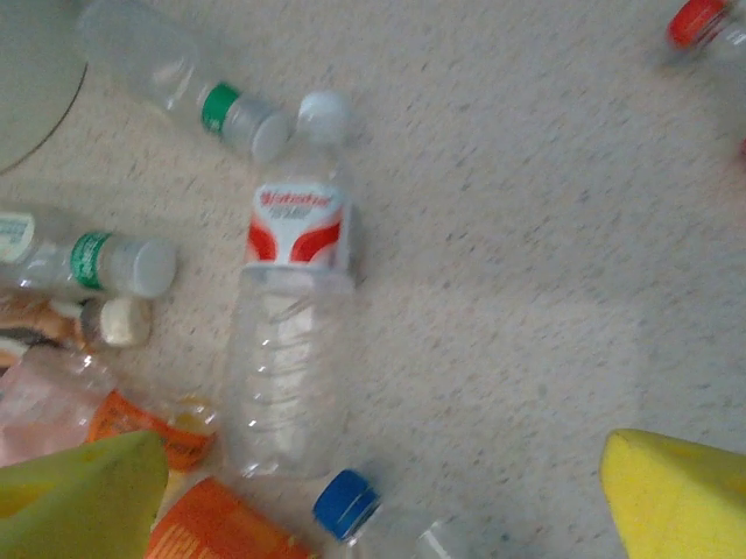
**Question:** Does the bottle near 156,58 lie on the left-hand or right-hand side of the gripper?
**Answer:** From what I can see, left.

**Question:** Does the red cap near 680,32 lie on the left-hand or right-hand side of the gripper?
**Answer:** From what I can see, right.

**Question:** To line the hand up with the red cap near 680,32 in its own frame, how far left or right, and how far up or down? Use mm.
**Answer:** The gripper should go 178 millimetres right and 88 millimetres up.

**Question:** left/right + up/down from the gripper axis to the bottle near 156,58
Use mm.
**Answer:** The sideways and vertical offset from the gripper's axis to the bottle near 156,58 is 150 millimetres left and 74 millimetres up.

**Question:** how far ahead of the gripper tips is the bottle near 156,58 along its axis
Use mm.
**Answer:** 272 millimetres forward.

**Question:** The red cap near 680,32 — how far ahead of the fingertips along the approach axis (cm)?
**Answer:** That'd be 23.9 centimetres.

